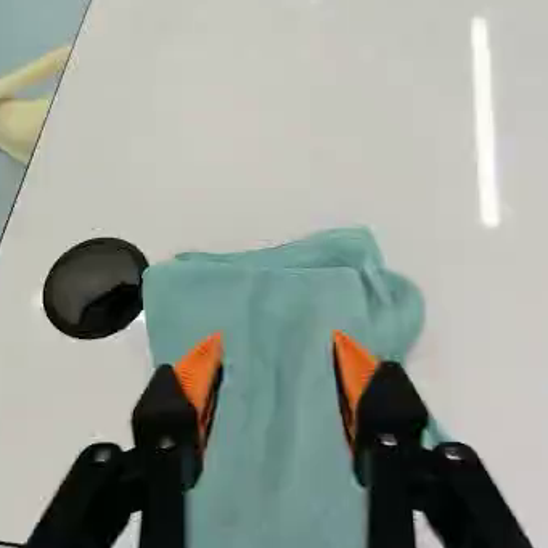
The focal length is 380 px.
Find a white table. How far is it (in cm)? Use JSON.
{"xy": [547, 441], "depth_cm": 27.3}
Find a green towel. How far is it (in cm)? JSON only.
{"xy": [282, 441], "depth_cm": 24.4}
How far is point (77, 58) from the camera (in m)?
0.41
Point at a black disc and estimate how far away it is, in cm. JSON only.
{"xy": [92, 288], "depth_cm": 31.9}
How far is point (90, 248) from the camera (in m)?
0.33
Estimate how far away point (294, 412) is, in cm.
24.8
